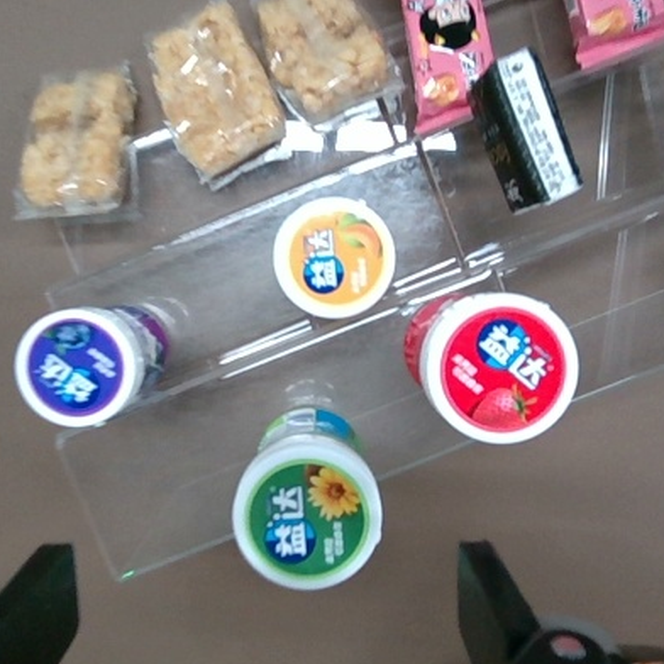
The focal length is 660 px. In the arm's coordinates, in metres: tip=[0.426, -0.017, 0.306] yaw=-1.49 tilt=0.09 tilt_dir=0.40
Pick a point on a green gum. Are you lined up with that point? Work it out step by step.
Green gum: pixel (307, 514)
Going straight down, the gripper lands at: (295, 463)
Gap right in the image: about 0.005 m
Gap up in the image: about -0.018 m
Image right, in the arm's axes = (cos(yaw), sin(yaw)) = (cos(-1.49), sin(-1.49)) = (0.081, -0.997)
Image up, in the arm's axes = (-sin(yaw), cos(yaw)) = (0.997, 0.081)
Move = gap right * image right + gap up * image up = 0.005 * (0.081, -0.997) + (-0.018) * (0.997, 0.081) = (-0.018, -0.006) m
Target = tip + move = (0.426, -0.017) + (-0.018, -0.006) = (0.408, -0.023) m
Distance to move = sqrt((-0.018)^2 + (-0.006)^2) = 0.019 m
Lined up (within 0.02 m)? 0.019 < 0.02, so yes
